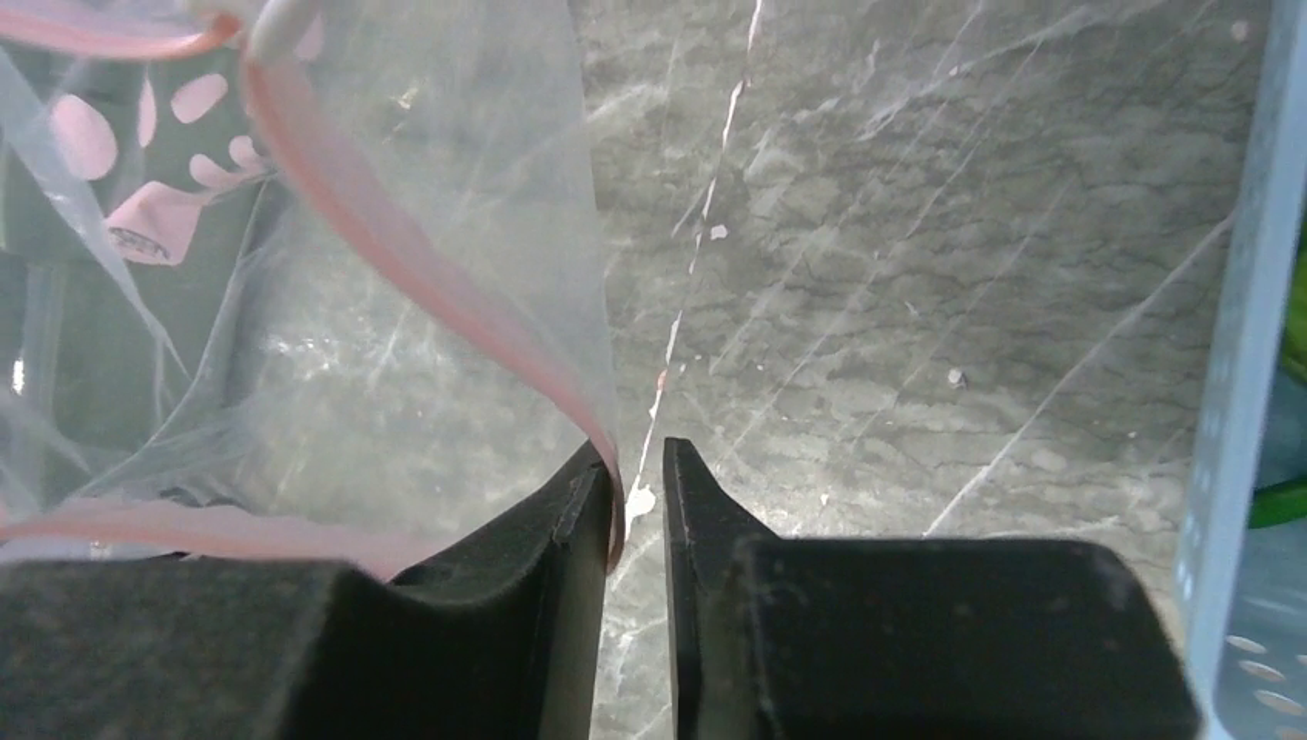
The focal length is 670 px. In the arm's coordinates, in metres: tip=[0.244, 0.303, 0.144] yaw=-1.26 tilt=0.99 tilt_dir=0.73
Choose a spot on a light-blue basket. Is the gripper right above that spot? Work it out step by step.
Light-blue basket: pixel (1223, 609)
Spot straight below the gripper: (834, 415)
Offset right in the picture ≈ 0.109 m
Offset up in the picture ≈ -0.032 m
Picture right, in the arm's axes = (cos(yaw), sin(yaw)) = (cos(-1.26), sin(-1.26)) = (0.306, -0.952)
Picture up, in the arm's axes = (-sin(yaw), cos(yaw)) = (0.952, 0.306)
Move = offset right * picture right + offset up * picture up = 0.109 * (0.306, -0.952) + (-0.032) * (0.952, 0.306) = (0.003, -0.114) m
Target = tip + move = (0.244, 0.303) + (0.003, -0.114) = (0.247, 0.189) m
Length of the move = sqrt(0.003^2 + (-0.114)^2) = 0.114 m
Lined up (within 0.02 m)? 0.114 >= 0.02, so no
